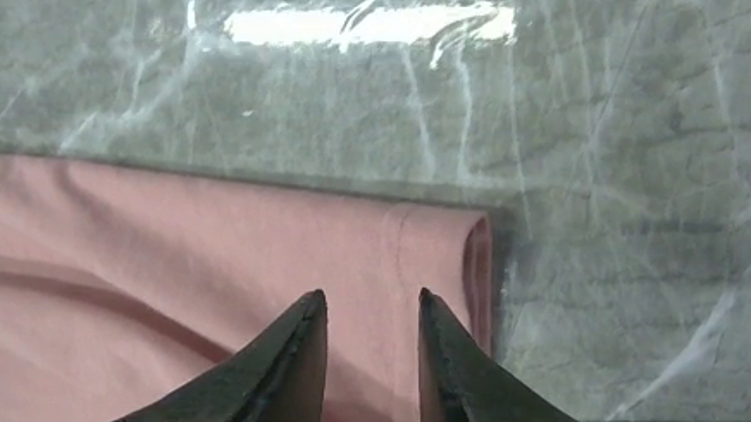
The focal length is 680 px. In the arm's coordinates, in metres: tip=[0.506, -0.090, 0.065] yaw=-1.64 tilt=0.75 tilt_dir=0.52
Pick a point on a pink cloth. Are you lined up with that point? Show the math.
Pink cloth: at (42, 295)
Going straight down, the gripper lands at: (442, 258)
Error right in the picture ≈ -0.167 m
Error up in the picture ≈ -0.039 m
Picture right, in the arm's axes = (cos(yaw), sin(yaw)) = (cos(-1.64), sin(-1.64)) = (-0.069, -0.998)
Picture up, in the arm's axes = (-sin(yaw), cos(yaw)) = (0.998, -0.069)
Move = error right × picture right + error up × picture up = -0.167 × (-0.069, -0.998) + (-0.039) × (0.998, -0.069) = (-0.027, 0.169) m
Goal = tip + move = (0.506, -0.090) + (-0.027, 0.169) = (0.479, 0.079) m
Length of the move = √((-0.027)² + 0.169²) = 0.171 m
Lined up (within 0.02 m)? 0.171 ≥ 0.02, so no
